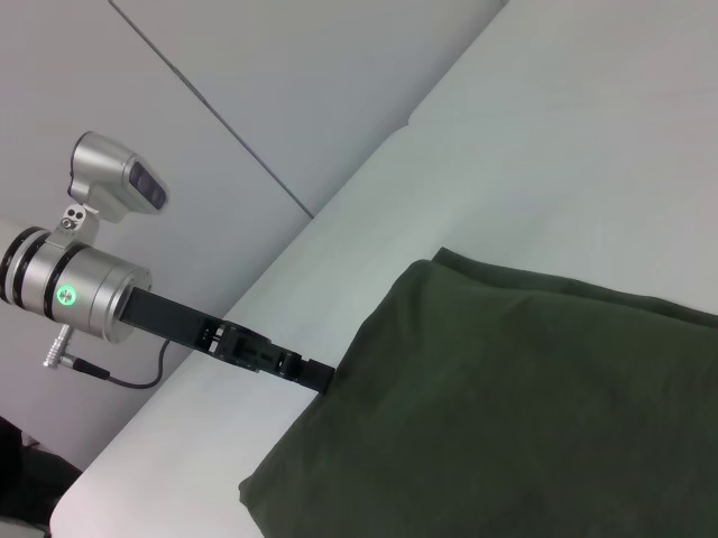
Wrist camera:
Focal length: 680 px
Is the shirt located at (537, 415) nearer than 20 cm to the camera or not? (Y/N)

N

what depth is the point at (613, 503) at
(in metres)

0.291

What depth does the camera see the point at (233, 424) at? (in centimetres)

57.8

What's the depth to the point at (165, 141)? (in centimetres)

74.6

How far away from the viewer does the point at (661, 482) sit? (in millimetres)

284

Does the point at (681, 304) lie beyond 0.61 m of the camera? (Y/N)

N

